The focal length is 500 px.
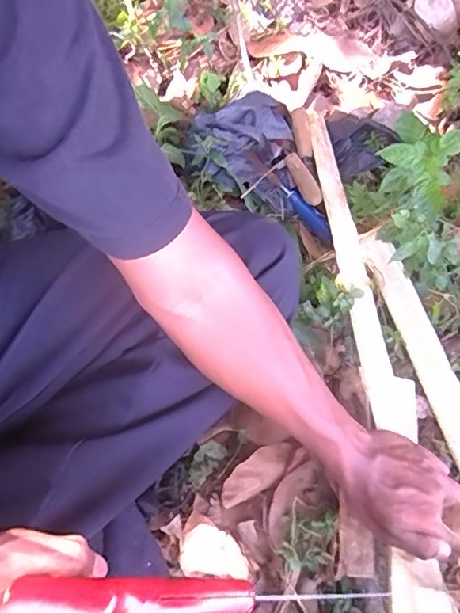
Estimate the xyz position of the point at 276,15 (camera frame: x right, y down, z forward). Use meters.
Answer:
(0.081, -0.506, 0.838)

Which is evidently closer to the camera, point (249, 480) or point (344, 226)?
point (249, 480)

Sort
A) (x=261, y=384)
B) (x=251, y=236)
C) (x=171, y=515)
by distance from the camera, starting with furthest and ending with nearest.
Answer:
(x=171, y=515), (x=251, y=236), (x=261, y=384)

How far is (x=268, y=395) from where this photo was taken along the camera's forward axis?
42.0 cm

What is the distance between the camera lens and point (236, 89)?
0.756 m

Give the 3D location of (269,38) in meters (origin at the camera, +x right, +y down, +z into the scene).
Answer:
(0.066, -0.449, 0.811)

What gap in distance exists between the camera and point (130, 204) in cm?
30.9

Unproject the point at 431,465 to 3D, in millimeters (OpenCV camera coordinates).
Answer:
(196, 153, 495)

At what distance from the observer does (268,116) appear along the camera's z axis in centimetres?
69.5

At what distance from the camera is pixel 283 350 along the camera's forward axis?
1.342ft

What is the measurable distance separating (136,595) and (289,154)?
59.1 cm

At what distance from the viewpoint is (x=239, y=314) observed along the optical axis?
380mm

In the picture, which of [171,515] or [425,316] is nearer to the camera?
[171,515]

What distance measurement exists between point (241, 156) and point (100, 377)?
401mm

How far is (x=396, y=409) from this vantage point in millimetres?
561

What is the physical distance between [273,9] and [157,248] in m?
0.708

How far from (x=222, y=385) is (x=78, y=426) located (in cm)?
12.2

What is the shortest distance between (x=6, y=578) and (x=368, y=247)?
22.28 inches

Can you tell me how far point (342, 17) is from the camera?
84.8cm

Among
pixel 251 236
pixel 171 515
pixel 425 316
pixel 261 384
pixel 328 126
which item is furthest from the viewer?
pixel 328 126

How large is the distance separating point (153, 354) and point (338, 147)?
0.489m

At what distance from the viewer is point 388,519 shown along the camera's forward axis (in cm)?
46.3

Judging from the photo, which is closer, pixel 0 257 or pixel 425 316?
pixel 0 257
